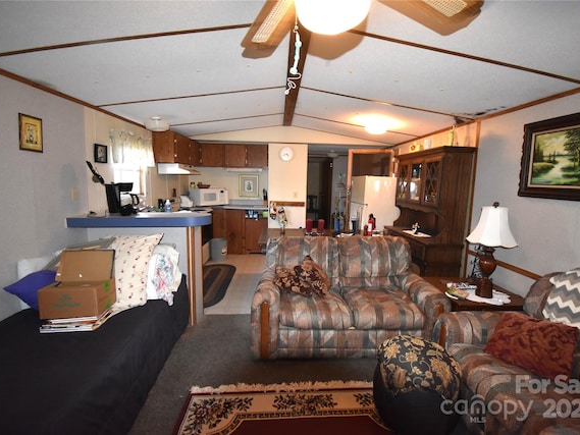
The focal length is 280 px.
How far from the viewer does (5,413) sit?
1.15 m

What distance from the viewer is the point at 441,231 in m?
3.06

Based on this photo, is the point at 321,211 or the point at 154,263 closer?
the point at 154,263

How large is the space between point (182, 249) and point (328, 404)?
187cm

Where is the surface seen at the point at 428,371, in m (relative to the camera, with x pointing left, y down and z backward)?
(-0.75, 0.83, -1.50)

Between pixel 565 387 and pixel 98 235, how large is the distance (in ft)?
12.0

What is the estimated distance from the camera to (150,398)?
189cm

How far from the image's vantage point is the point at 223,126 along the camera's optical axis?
4.69 metres

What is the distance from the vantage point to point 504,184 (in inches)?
103

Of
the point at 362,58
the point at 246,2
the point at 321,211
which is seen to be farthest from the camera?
the point at 321,211

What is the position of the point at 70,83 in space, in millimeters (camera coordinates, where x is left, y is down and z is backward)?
(1702, -1045, -2215)

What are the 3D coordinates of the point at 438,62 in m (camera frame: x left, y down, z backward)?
(-1.01, -1.05, -1.90)

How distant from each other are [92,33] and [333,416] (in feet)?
8.63

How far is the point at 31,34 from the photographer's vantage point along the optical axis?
1.49 meters

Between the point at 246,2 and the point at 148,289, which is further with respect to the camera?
the point at 148,289

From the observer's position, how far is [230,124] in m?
4.61

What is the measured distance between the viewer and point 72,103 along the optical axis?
2589mm

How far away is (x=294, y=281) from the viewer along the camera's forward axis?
2542 mm

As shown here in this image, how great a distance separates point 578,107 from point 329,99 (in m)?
2.07

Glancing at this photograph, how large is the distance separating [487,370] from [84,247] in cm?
300

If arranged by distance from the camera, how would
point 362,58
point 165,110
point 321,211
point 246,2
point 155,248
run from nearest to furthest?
point 246,2 < point 362,58 < point 155,248 < point 165,110 < point 321,211

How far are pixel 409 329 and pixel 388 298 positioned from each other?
0.96 feet
